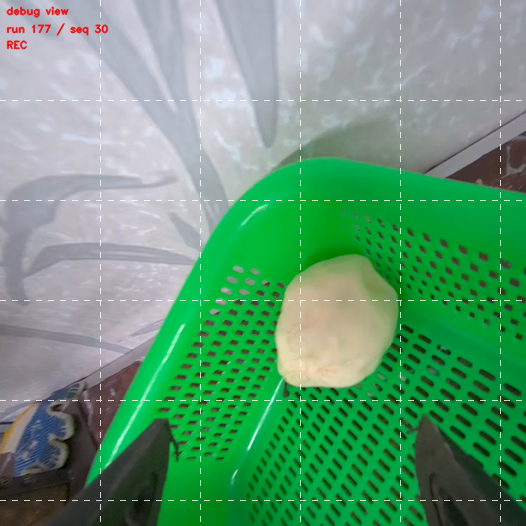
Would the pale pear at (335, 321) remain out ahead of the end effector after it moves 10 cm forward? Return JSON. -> {"value": false}
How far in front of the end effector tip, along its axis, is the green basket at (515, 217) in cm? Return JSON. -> {"value_cm": 3.2}
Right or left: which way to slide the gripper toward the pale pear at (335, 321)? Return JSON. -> {"value": "right"}
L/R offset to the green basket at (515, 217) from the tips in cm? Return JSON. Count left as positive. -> {"left_cm": -7.4}
